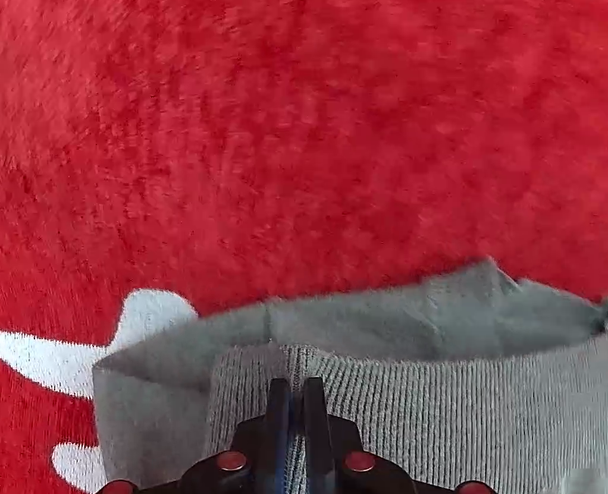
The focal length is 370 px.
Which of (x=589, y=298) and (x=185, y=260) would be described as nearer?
(x=185, y=260)

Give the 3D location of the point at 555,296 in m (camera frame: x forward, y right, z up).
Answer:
(0.185, 0.154, -0.025)

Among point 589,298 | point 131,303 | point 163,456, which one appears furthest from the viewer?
point 589,298

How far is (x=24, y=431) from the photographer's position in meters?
0.125

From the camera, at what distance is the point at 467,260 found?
16.4 centimetres

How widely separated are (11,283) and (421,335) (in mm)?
203

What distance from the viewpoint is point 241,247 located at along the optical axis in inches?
5.74

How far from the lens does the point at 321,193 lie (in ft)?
0.455

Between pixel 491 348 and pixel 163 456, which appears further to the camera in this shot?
pixel 491 348

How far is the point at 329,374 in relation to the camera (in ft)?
0.437

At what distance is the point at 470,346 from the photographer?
17.2cm

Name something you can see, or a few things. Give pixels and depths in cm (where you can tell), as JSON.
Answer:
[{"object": "red cloth", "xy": [295, 97]}, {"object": "small grey knit sweater", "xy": [473, 412], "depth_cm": 13.6}]

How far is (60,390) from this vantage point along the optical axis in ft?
0.457

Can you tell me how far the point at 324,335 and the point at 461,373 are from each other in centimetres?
6.3

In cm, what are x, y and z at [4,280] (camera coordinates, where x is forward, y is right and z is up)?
(13.7, -14.8, -1.2)

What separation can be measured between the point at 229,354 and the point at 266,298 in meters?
0.033

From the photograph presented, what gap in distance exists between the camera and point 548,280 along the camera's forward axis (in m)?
0.184

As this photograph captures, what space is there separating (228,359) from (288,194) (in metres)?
0.068
